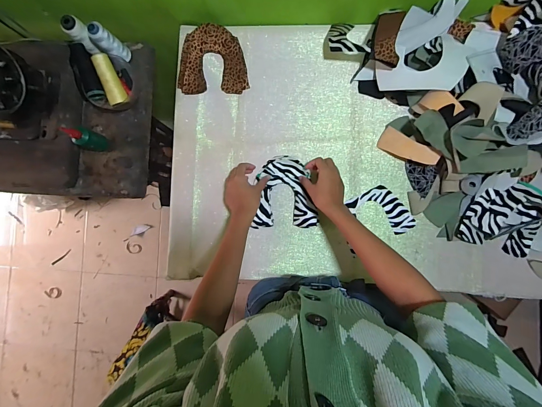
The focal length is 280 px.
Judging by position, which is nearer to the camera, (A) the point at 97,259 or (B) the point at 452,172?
(B) the point at 452,172

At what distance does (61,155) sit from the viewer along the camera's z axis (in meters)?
0.693

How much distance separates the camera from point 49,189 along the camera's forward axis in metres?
0.709

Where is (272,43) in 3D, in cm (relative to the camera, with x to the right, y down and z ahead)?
(0.4, -38.4, 68.2)

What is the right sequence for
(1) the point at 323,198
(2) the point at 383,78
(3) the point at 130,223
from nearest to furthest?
(1) the point at 323,198
(2) the point at 383,78
(3) the point at 130,223

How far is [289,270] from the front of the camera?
656 millimetres

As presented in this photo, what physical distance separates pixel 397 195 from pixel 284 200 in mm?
255

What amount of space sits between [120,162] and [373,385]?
2.319 ft

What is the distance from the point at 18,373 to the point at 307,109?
1.847 m

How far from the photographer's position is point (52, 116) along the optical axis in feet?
2.278

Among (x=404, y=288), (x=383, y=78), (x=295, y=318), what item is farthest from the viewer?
(x=383, y=78)

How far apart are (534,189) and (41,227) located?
1.910 meters

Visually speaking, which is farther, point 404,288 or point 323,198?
point 323,198

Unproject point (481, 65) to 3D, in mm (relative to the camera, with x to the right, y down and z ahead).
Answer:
(425, -279, 574)

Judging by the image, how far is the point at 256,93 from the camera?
0.677m

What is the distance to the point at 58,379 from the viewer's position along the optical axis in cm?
134.2

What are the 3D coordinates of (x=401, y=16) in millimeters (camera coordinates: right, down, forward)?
(269, -386, 589)

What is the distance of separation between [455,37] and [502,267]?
0.509 meters

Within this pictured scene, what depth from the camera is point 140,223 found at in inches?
56.53

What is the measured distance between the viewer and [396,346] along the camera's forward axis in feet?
0.885

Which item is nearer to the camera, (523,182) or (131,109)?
(523,182)

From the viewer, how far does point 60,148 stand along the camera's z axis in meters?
0.695

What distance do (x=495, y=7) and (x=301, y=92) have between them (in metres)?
0.425
